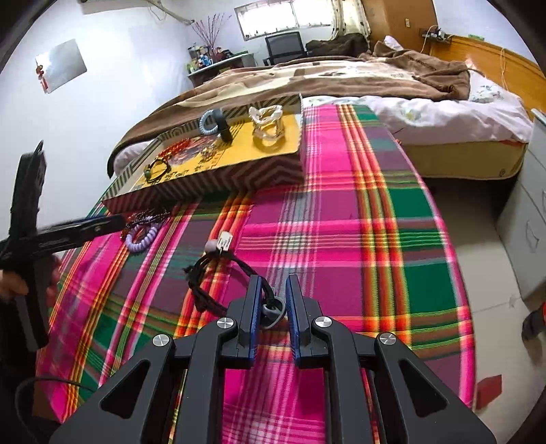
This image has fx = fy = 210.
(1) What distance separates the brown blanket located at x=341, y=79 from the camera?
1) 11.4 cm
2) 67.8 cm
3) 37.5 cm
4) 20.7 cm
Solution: 2) 67.8 cm
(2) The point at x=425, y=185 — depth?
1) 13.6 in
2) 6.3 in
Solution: 2) 6.3 in
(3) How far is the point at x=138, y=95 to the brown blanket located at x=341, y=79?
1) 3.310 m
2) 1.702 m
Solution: 2) 1.702 m
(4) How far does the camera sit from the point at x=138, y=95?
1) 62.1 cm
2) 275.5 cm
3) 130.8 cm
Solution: 3) 130.8 cm
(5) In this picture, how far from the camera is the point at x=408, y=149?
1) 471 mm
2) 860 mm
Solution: 1) 471 mm
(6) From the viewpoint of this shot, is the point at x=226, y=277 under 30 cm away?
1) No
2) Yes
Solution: 2) Yes
